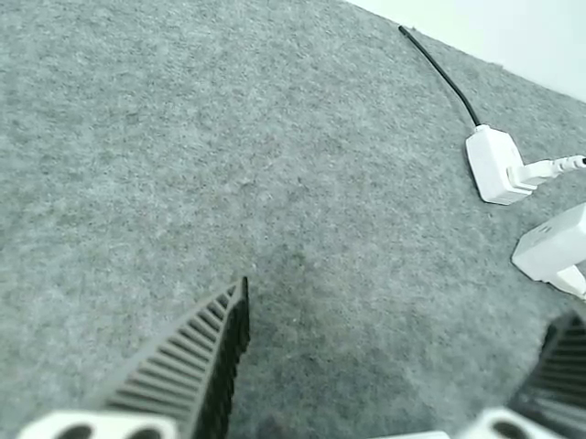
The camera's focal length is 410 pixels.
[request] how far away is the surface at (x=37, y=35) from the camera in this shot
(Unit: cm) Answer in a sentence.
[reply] From the lens, the surface at (x=37, y=35) is about 22.0 centimeters away.
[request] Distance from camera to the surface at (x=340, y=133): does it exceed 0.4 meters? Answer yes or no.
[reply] No.
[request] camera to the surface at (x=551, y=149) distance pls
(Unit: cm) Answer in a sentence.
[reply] Looking through the camera, the surface at (x=551, y=149) is about 35.1 centimeters away.
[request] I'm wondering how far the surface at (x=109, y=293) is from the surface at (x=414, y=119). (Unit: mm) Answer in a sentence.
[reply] From the surface at (x=414, y=119) to the surface at (x=109, y=293) it is 238 millimeters.
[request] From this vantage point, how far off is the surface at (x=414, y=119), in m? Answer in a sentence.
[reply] The camera sees the surface at (x=414, y=119) at a depth of 0.305 meters.
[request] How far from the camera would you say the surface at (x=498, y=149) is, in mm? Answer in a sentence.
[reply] In this image, the depth of the surface at (x=498, y=149) is roughly 275 millimeters.
